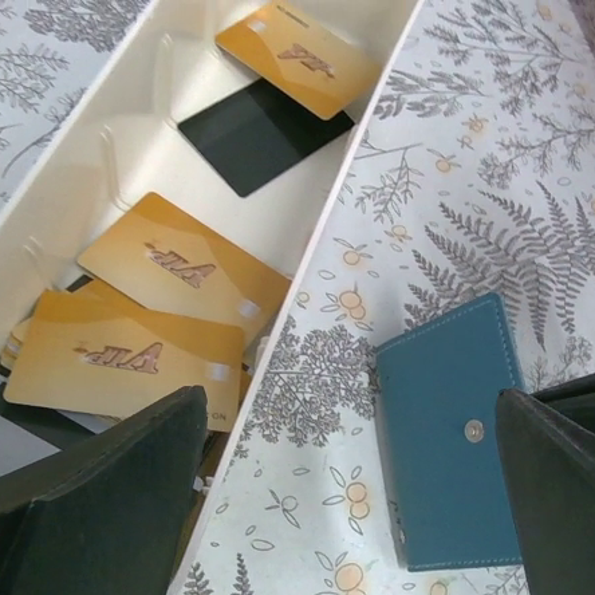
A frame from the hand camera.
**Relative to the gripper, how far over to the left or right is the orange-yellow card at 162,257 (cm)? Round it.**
Left 9 centimeters.

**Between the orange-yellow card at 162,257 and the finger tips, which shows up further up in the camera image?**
The orange-yellow card at 162,257.

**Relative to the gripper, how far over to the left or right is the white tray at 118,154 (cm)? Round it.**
Left 10 centimeters.

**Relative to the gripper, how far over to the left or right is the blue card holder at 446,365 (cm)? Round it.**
Right 4 centimeters.

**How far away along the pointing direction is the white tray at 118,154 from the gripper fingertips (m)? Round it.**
0.14 meters.

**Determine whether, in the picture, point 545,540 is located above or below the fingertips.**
Below.

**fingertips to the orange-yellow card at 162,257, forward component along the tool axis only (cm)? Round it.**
12 centimeters.

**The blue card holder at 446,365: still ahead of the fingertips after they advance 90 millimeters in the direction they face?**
No.

